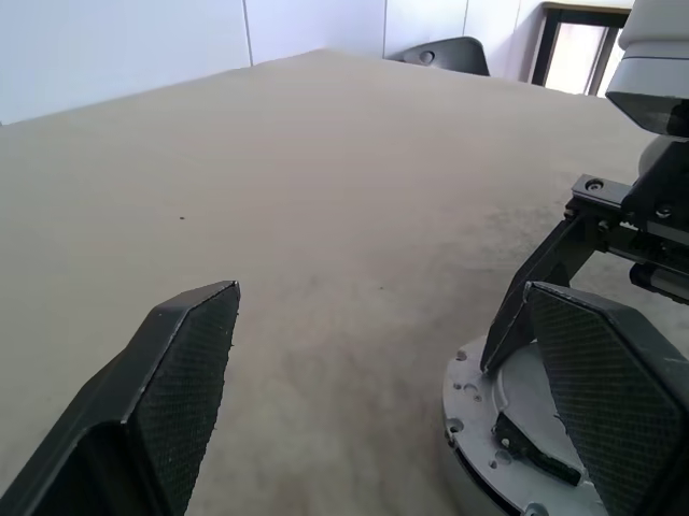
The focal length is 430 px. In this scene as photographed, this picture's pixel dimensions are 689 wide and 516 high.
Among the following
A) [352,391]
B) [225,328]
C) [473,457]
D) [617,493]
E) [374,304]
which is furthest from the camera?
[374,304]

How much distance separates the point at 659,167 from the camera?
5.49 inches

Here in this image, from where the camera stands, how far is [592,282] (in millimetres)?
223

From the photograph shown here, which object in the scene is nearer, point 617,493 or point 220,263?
point 617,493

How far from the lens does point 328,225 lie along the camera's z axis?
275 mm

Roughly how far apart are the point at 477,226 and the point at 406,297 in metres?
0.088

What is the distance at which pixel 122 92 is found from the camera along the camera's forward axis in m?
0.524

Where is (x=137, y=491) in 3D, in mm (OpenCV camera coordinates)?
(-30, 33, 61)

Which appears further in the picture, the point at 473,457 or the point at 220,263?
the point at 220,263

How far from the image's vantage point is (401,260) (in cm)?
24.5

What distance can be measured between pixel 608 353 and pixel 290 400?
12.5cm

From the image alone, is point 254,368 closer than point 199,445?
No

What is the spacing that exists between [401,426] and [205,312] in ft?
0.346

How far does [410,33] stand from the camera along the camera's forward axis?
37.24 inches

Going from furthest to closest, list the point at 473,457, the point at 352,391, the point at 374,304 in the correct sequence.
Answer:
the point at 374,304 > the point at 352,391 > the point at 473,457

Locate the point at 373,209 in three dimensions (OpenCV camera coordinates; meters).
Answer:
(0.020, -0.037, 0.292)

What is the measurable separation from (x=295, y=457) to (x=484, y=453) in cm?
6.5

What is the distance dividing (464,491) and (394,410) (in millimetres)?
39

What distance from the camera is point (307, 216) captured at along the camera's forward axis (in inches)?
11.18

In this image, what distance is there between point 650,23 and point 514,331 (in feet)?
0.343

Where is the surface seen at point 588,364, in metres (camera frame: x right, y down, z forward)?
(0.045, 0.019, 0.077)

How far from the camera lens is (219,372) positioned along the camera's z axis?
89 millimetres

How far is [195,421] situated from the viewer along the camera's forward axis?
0.075m
